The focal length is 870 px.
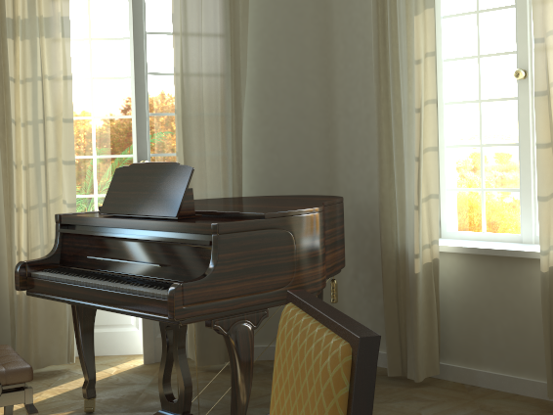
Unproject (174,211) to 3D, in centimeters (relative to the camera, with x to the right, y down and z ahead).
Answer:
(-50, 2, 433)

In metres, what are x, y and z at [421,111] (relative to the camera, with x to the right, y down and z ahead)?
(0.88, -0.58, 5.19)

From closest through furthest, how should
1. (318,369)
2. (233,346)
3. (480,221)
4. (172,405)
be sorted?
(318,369)
(233,346)
(172,405)
(480,221)

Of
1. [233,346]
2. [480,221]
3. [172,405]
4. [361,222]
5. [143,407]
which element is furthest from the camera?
[361,222]

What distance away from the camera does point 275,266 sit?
420cm

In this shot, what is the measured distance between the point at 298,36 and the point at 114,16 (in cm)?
142

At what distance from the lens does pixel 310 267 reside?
4388 mm

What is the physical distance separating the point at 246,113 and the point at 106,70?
1163mm

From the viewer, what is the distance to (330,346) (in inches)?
73.8

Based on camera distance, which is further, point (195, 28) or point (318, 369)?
point (195, 28)

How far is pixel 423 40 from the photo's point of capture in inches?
204

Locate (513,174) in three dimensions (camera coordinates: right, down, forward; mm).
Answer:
(1501, -205, 5385)

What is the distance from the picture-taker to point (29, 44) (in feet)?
19.8

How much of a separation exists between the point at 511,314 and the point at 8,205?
11.4 ft

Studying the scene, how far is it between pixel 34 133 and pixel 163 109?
0.89 metres

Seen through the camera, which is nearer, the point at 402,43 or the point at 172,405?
the point at 172,405

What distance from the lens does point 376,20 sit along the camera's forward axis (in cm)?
546

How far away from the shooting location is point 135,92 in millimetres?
6189

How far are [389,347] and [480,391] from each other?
64 cm

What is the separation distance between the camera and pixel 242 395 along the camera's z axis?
4.10 m

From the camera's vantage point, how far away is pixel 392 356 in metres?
5.53

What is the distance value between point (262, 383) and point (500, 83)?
2450 millimetres

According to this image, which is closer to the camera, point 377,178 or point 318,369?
point 318,369
